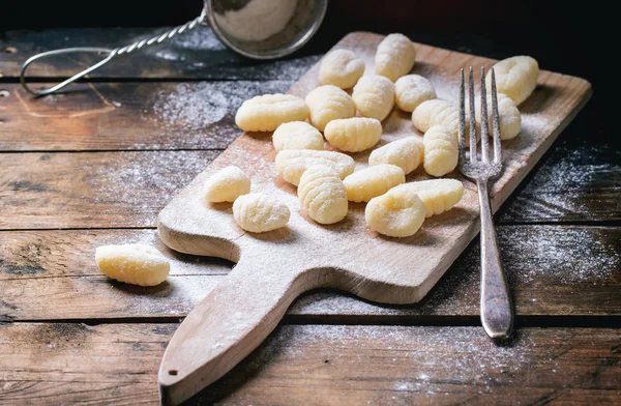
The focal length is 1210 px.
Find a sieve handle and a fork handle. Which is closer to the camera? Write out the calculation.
Sieve handle: at (98, 51), depth ≈ 98.9 cm
Fork handle: at (493, 274), depth ≈ 69.3 cm
Compare the depths: 69.3 < 98.9
Closer to the camera: fork handle
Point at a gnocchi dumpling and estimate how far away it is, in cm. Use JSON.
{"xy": [309, 158], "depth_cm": 76.8}
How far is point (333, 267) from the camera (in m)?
0.698
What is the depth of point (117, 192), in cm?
79.4
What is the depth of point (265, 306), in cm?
67.0
